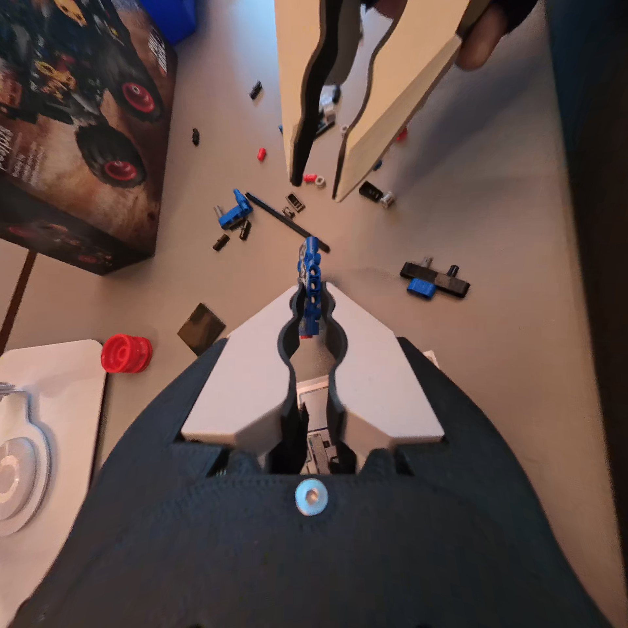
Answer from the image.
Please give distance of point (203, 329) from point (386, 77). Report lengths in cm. Roughly 18.6 centimetres.
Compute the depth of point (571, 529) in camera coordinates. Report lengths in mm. Roughly 119 millimetres.
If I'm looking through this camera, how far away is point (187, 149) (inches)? Roughly 10.5 inches.
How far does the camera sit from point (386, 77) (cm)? Roughly 9.2 centimetres.
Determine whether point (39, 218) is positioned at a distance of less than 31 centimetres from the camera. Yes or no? Yes.
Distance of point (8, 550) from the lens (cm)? Roughly 21.2 centimetres.
